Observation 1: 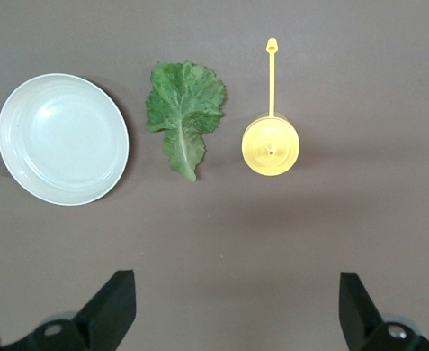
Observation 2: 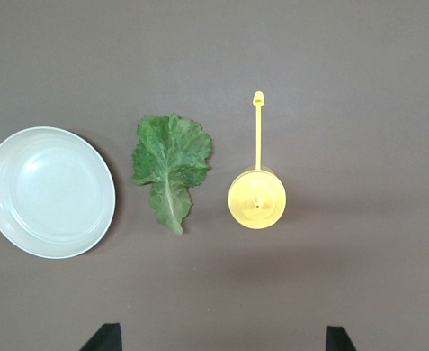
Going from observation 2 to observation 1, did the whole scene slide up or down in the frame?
Up

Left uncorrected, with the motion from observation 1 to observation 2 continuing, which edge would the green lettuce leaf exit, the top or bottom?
Bottom

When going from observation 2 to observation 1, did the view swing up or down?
Down

